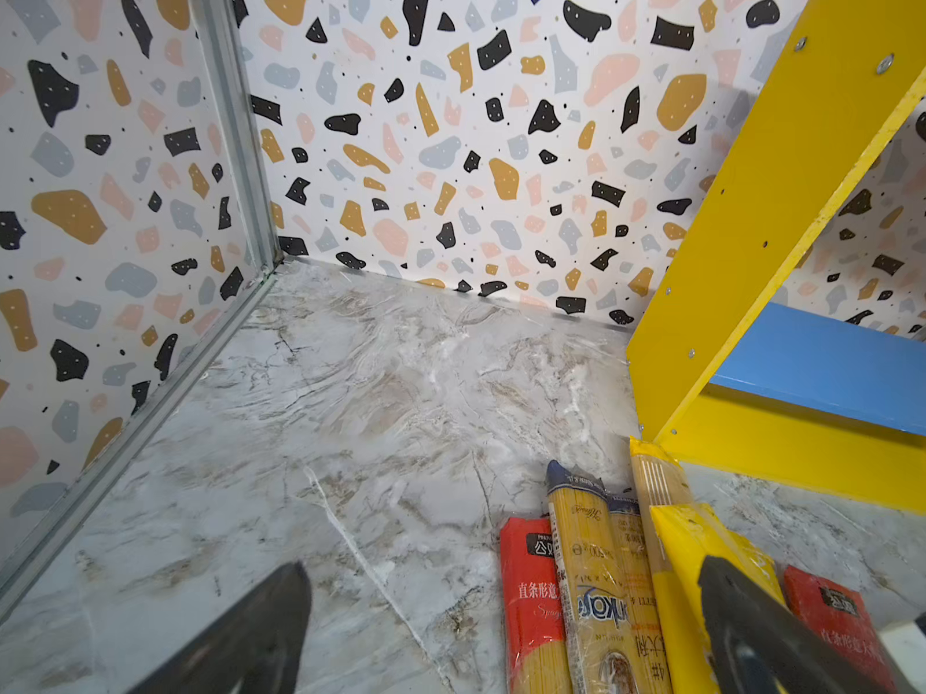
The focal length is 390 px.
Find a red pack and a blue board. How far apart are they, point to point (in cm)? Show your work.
Red pack: pixel (535, 659), depth ≈ 31.0 cm
Blue board: pixel (805, 360), depth ≈ 49.1 cm
Difference across the image ≈ 42.0 cm
Depth difference = 49.1 - 31.0 = 18.1 cm
Straight-line distance = √(difference across the image² + depth difference²) = √(42.0² + 18.1²) = 45.7 cm
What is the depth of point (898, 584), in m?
0.47
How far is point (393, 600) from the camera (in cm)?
34.5
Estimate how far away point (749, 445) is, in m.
0.56
